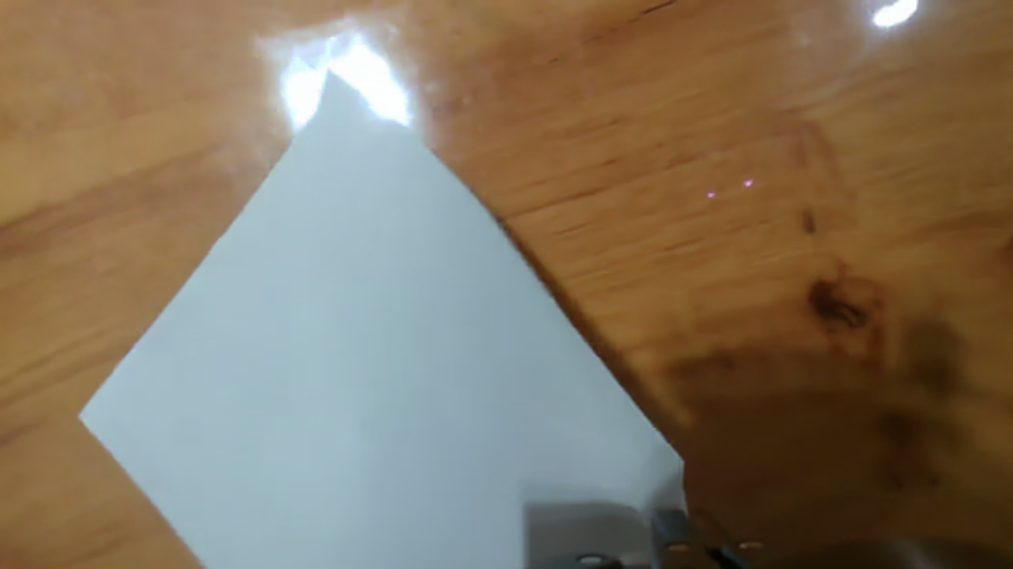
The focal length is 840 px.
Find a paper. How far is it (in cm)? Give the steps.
Location: (357, 382)
Edges: (191, 547), (533, 275)
Size in pixels = √((533 − 191)² + (547 − 275)²) = 437 px
Physical size ≈ 21.0 cm
Distance = focal length × physical size / size in pixels = 840 × 21.0 / 437 = 40.4 cm
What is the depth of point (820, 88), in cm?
41.9
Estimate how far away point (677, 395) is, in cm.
43.7
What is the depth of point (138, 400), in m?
0.405
